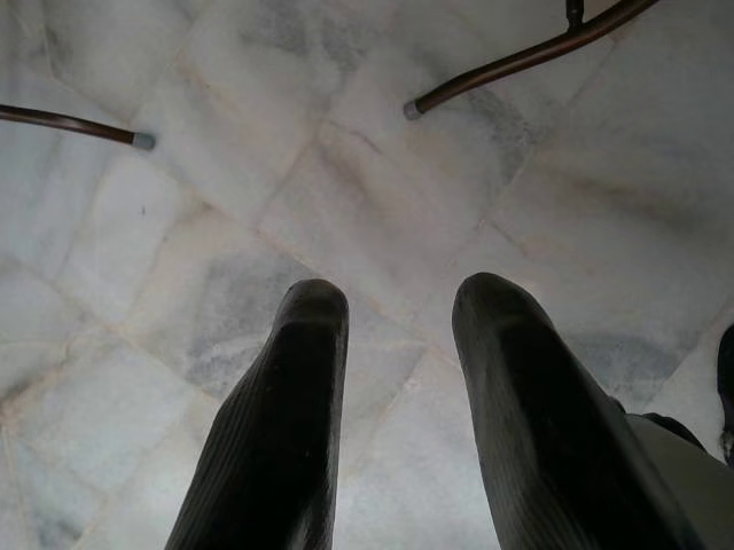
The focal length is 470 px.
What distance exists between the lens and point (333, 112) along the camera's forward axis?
69.3 cm

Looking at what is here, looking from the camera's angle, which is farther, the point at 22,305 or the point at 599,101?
the point at 22,305

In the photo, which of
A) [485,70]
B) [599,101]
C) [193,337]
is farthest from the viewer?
[193,337]

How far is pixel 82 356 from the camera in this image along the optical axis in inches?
29.09

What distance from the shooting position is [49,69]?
796 millimetres

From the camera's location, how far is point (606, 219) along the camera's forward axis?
627mm

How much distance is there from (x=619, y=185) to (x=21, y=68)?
3.246 ft

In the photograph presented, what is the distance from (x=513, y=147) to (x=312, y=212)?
300mm

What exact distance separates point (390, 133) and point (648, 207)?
36.6cm

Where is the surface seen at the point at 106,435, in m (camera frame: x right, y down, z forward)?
(-0.415, 0.254, 0.726)

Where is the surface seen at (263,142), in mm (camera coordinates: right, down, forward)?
(-164, -199, 707)

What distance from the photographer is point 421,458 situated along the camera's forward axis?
2.124ft

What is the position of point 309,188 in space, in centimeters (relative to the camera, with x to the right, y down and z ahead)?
(-9.2, -12.6, 69.1)

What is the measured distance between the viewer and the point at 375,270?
0.670 metres

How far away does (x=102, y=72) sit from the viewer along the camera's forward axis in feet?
2.528

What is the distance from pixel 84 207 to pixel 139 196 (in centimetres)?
10.2

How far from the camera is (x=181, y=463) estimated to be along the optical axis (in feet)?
2.309

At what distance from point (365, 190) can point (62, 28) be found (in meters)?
0.615

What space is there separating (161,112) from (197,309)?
32.1 cm

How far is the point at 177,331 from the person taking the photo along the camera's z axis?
713mm

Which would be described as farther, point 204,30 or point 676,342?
point 204,30

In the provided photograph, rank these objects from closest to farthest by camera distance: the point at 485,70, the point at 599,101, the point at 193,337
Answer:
the point at 485,70, the point at 599,101, the point at 193,337

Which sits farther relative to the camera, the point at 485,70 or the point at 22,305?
the point at 22,305
